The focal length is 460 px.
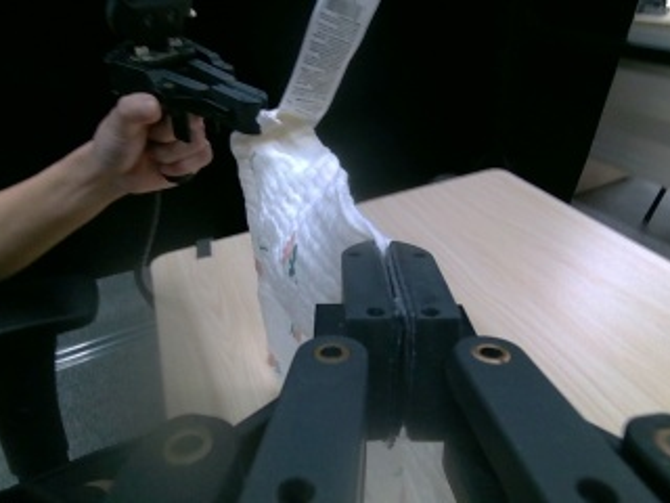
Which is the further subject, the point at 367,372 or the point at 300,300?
the point at 300,300

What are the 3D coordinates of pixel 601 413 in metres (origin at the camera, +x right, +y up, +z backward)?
(0.230, -0.140, -0.386)

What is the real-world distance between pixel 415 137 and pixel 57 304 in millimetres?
1130

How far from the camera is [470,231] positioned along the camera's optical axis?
0.646 meters

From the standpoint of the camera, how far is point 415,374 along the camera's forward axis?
79 mm

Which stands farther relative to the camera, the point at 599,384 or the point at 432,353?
the point at 599,384

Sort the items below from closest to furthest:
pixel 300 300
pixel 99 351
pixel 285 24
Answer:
pixel 300 300 < pixel 285 24 < pixel 99 351

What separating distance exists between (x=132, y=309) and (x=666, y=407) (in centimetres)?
156.4

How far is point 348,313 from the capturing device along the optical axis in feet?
0.267

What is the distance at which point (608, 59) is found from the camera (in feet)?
4.549

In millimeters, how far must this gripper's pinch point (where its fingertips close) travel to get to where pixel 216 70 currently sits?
292

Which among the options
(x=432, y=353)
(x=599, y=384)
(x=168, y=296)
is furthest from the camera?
(x=168, y=296)

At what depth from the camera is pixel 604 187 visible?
2213 millimetres

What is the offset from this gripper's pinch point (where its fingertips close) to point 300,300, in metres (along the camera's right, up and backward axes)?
(-0.024, -0.013, -0.064)

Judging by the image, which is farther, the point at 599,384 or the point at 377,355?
the point at 599,384

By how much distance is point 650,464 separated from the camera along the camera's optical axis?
0.050 meters

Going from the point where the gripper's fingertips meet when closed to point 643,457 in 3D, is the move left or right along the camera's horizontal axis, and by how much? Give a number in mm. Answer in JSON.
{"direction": "right", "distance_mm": 24}

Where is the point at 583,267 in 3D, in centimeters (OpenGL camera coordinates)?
(30.7, -1.9, -55.5)

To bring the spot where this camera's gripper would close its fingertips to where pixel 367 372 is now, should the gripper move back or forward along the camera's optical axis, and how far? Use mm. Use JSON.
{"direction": "back", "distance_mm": 46}

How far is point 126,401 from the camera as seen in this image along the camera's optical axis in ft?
4.157

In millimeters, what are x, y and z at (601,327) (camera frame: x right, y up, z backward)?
(280, -80, -470)

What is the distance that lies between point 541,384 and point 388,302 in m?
0.031

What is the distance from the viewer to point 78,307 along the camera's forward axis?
49.2cm

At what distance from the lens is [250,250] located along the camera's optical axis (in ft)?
2.129

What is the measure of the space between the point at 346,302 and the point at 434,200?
0.670 metres

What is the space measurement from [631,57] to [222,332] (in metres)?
1.652

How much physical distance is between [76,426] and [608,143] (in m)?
1.947
